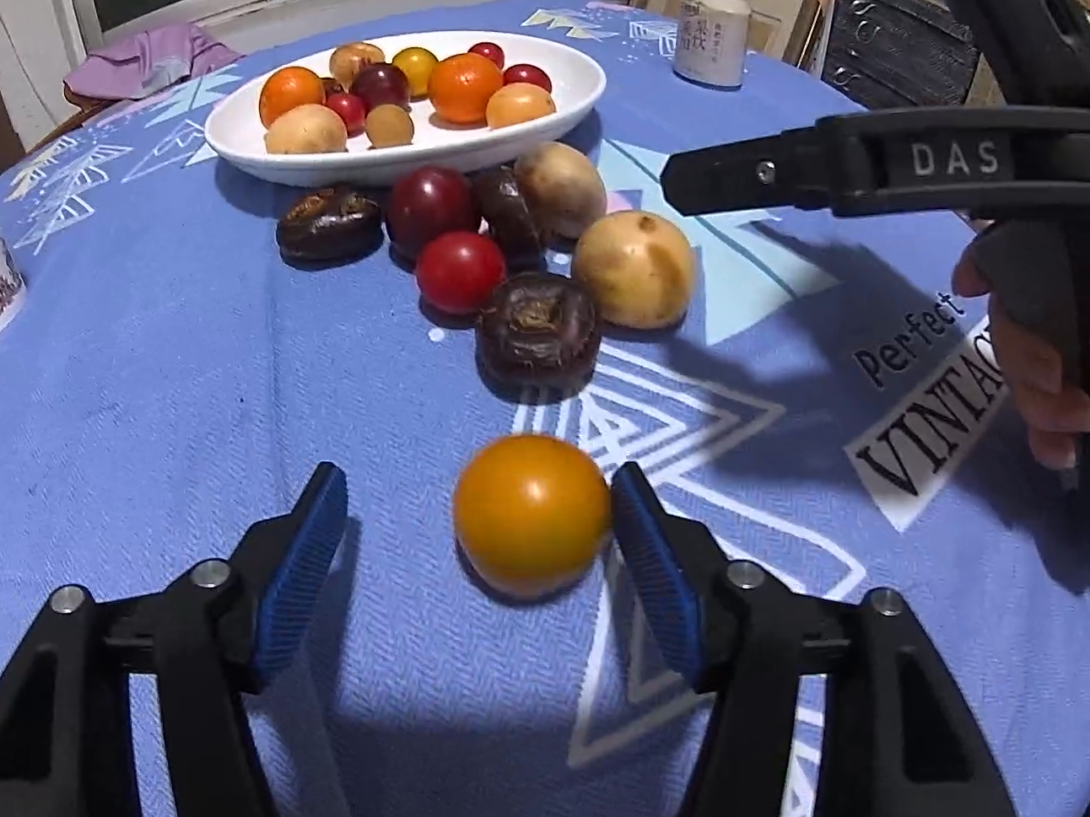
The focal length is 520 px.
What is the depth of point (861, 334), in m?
0.172
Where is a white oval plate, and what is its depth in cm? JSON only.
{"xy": [574, 80], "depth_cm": 31.3}
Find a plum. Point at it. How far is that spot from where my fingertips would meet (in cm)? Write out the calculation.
Where the fingertips would meet: at (475, 479), depth ≈ 13.1 cm
Plum: at (432, 200), depth ≈ 19.3 cm
Ahead = object depth − fingertip depth = 19.3 − 13.1 = 6.2 cm
Right of the fingertips ≈ -1.7 cm
Down from the fingertips ≈ -9.0 cm
Straight-line distance = √(ahead² + right² + down²) = √(6.2² + (-1.7)² + (-9.0)²) = 11.1 cm
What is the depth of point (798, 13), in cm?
85.9
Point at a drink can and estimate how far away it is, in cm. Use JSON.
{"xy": [713, 34], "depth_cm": 33.8}
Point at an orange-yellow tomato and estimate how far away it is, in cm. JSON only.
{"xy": [531, 514], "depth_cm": 10.5}
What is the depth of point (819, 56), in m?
0.917
